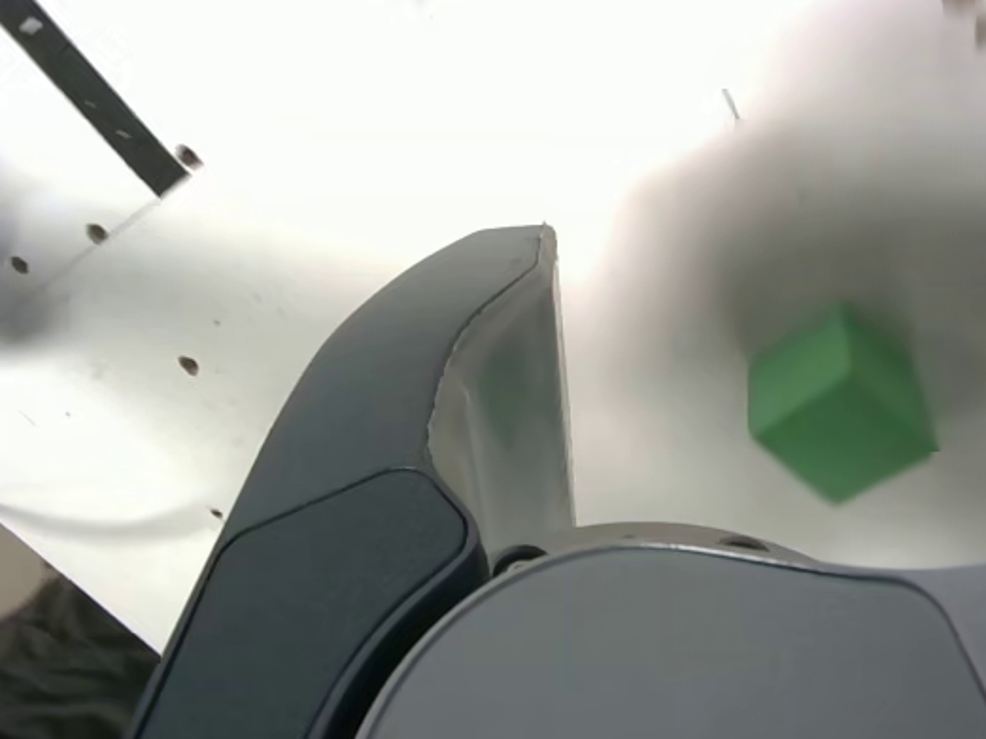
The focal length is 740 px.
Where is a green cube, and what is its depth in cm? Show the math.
Location: (837, 399)
Edges: (792, 335), (884, 479)
Span in pixels = sqrt((884 - 792)^2 + (479 - 335)^2) = 171 px
True span: about 5.3 cm
Depth = focal length * true span / span in pixels = 740 * 5.3 / 171 = 22.9 cm
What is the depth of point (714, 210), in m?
0.23
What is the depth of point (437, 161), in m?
0.25
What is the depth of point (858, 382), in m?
0.21
